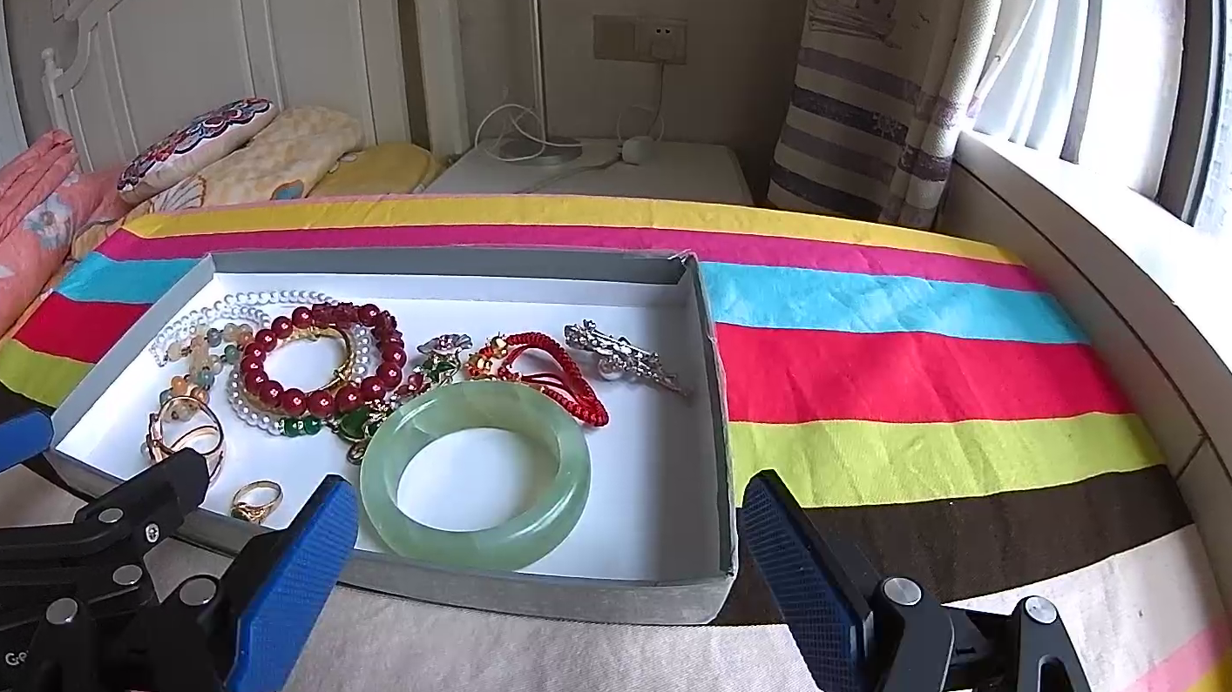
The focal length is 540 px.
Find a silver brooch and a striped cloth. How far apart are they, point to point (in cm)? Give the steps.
Silver brooch: pixel (618, 356), depth ≈ 22.0 cm
Striped cloth: pixel (918, 391), depth ≈ 21.2 cm
Difference across the image ≈ 14.8 cm
Depth difference = 22.0 − 21.2 = 0.8 cm
Distance = √(difference across the image² + depth difference²) = √(14.8² + 0.8²) = 14.8 cm
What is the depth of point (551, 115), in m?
1.004
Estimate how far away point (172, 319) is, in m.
0.257
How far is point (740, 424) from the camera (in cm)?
20.6
